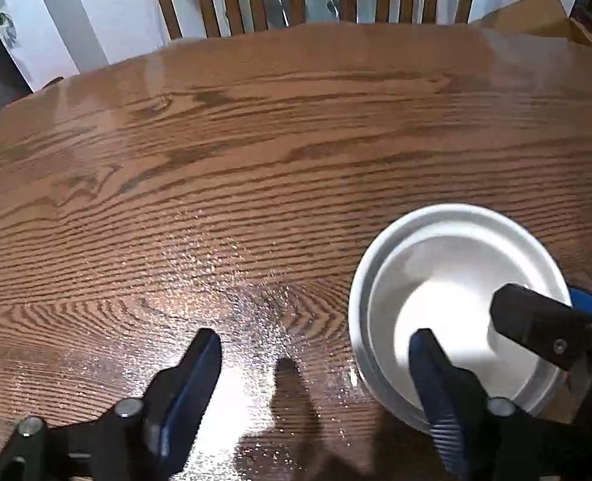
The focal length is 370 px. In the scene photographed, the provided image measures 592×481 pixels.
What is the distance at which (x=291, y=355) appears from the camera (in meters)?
0.167

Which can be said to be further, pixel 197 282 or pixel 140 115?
pixel 140 115

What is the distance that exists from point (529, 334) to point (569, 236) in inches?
5.24

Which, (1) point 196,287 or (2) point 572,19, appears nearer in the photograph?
(1) point 196,287

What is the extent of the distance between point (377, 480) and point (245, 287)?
0.115m

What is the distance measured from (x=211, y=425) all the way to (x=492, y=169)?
0.220 metres

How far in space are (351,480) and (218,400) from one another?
72 millimetres

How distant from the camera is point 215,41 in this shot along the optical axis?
297 mm

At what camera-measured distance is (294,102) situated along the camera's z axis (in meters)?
0.245

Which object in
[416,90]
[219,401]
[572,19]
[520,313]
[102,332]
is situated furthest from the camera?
[572,19]

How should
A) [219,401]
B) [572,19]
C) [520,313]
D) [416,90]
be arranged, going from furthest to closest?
[572,19], [416,90], [219,401], [520,313]

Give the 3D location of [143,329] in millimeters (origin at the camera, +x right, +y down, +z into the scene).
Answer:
(-82, 47, 179)

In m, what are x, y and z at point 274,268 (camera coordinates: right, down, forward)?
(-0.011, 0.015, 0.188)

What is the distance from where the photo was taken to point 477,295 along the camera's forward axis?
13.1cm

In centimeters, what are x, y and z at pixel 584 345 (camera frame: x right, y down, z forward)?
(7.6, 2.8, 7.1)

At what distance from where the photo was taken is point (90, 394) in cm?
16.3

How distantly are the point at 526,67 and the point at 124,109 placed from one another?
354 millimetres

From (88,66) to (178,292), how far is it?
1178mm

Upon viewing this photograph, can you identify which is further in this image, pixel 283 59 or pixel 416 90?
pixel 283 59

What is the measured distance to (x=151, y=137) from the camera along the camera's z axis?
24.4 cm

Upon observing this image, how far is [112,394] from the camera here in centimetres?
16.3

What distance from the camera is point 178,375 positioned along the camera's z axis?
9.0cm

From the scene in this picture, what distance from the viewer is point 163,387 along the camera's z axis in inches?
3.35
